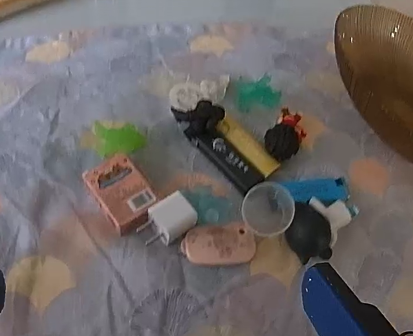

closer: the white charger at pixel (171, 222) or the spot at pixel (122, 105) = the white charger at pixel (171, 222)
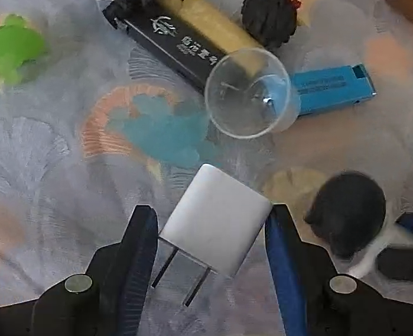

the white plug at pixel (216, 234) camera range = 0.107 metres
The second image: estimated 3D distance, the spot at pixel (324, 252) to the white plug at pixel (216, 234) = 0.032 metres
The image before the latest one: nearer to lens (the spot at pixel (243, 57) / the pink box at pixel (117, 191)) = the pink box at pixel (117, 191)
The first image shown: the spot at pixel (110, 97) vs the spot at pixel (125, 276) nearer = the spot at pixel (125, 276)
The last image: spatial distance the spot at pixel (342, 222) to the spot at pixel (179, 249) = 0.088 metres
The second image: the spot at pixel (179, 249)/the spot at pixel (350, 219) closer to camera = the spot at pixel (179, 249)
